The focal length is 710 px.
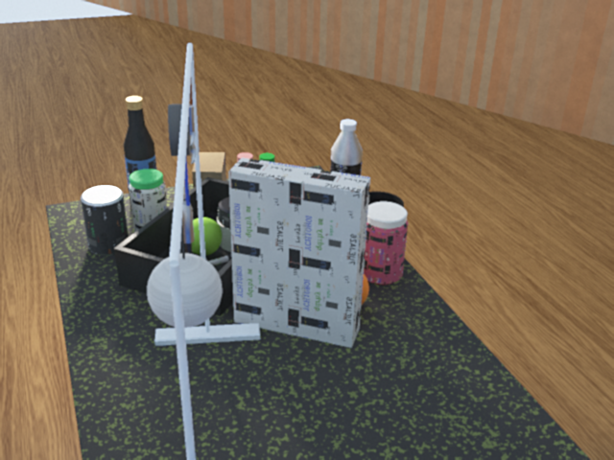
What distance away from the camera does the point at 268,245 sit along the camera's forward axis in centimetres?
104.5

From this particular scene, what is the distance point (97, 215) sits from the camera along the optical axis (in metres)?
1.25

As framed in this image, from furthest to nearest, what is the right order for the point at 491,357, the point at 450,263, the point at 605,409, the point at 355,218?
1. the point at 450,263
2. the point at 605,409
3. the point at 491,357
4. the point at 355,218

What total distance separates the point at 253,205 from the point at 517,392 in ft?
1.52

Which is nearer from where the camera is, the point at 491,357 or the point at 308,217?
the point at 308,217

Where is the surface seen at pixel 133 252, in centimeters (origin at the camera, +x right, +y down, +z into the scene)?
(-28.6, 3.7, 117.3)

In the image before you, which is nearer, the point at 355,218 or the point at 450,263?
the point at 355,218

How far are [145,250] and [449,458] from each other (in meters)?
0.64

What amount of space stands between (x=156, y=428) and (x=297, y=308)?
275 mm

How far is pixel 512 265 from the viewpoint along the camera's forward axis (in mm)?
2495

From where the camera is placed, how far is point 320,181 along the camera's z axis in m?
0.98

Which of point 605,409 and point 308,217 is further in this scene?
point 605,409

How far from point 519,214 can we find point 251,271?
1.98 metres

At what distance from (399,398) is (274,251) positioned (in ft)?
0.90

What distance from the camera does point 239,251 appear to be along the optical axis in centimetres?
106.7

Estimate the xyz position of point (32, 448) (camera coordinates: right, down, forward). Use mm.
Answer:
(-673, 537, 1738)

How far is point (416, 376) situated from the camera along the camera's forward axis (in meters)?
1.04

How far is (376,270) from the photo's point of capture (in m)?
1.22

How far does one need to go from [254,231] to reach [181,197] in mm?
515

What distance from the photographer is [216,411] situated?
3.182 feet

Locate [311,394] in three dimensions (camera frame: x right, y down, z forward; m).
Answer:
(0.006, 0.232, 1.003)

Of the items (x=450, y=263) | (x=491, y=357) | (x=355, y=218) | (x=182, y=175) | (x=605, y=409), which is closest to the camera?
(x=182, y=175)

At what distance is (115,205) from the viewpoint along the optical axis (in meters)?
1.26
